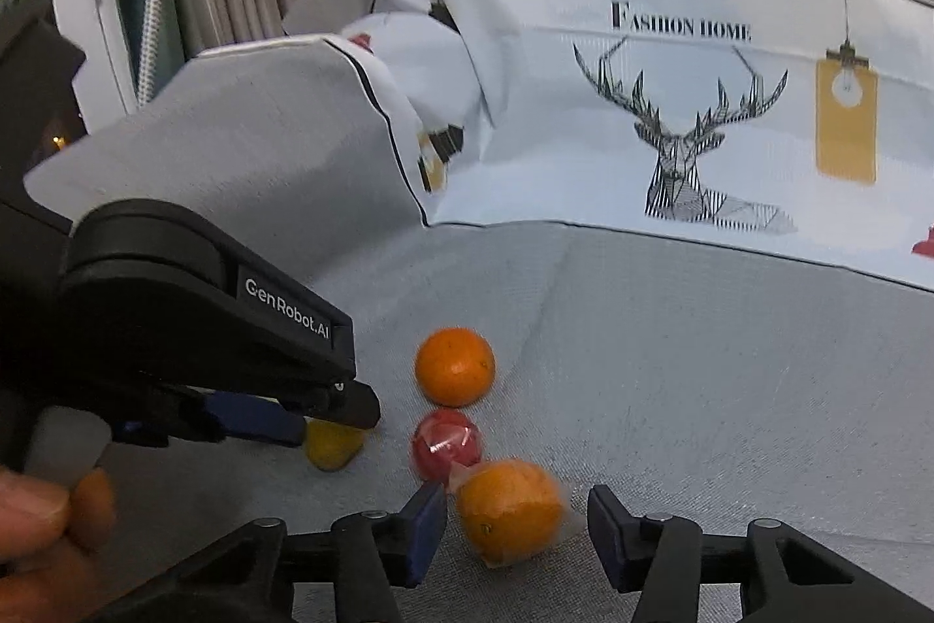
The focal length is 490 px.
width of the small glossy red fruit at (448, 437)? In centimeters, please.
Approximately 3.1 centimeters.
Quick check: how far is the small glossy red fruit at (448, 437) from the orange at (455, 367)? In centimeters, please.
That's roughly 4.2 centimeters.
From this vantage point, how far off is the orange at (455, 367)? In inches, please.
About 9.0 inches.
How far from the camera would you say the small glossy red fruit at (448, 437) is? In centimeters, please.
Its depth is about 20.0 centimeters.
